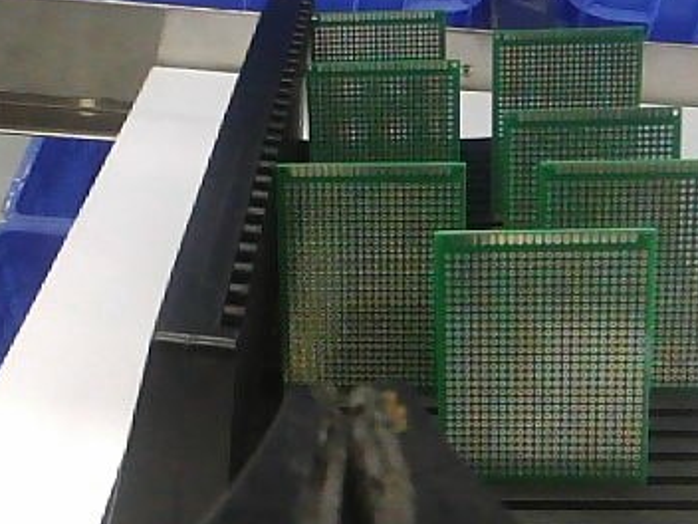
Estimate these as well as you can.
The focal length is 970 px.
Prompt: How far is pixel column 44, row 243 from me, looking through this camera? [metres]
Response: Around 0.995m.

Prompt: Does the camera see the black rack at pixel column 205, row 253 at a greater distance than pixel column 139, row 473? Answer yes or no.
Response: yes

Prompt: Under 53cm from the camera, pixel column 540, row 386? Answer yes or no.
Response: yes

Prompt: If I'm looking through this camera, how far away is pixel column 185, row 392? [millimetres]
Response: Somewhere near 221mm.

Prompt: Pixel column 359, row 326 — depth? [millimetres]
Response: Looks like 316mm.

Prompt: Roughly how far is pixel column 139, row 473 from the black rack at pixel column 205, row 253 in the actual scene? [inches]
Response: About 2.7in apart.

